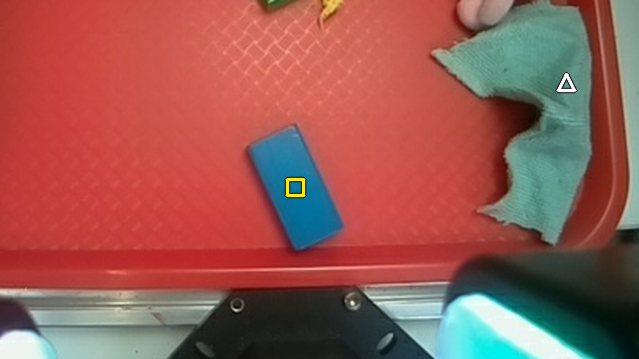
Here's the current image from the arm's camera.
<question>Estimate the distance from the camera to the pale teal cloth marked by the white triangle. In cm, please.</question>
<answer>27.3 cm</answer>
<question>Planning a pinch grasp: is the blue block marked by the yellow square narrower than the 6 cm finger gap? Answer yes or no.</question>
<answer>yes</answer>
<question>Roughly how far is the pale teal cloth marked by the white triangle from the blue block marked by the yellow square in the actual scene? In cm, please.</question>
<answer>15.8 cm</answer>
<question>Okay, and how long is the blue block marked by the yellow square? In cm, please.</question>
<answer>6.3 cm</answer>
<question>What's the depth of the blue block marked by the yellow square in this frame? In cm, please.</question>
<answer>27.7 cm</answer>
